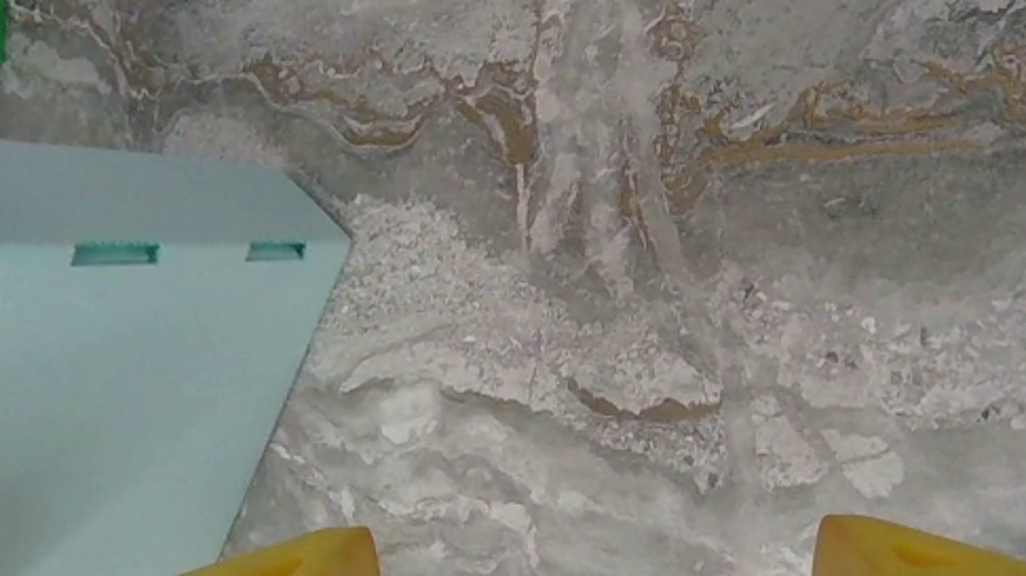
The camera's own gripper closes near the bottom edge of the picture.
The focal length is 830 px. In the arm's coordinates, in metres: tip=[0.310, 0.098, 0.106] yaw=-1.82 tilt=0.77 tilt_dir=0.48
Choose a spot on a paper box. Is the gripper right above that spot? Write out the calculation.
Paper box: pixel (100, 353)
Where the gripper would land: (833, 455)
Gap right in the picture ≈ -0.147 m
Gap up in the picture ≈ 0.023 m
Picture right, in the arm's axes = (cos(yaw), sin(yaw)) = (cos(-1.82), sin(-1.82)) = (-0.247, -0.969)
Picture up, in the arm's axes = (-sin(yaw), cos(yaw)) = (0.969, -0.247)
Move = gap right × picture right + gap up × picture up = -0.147 × (-0.247, -0.969) + 0.023 × (0.969, -0.247) = (0.059, 0.137) m
New position = tip + move = (0.310, 0.098) + (0.059, 0.137) = (0.369, 0.235) m
Distance to move = √(0.059² + 0.137²) = 0.149 m
Lined up (within 0.02 m)? 0.149 ≥ 0.02, so no
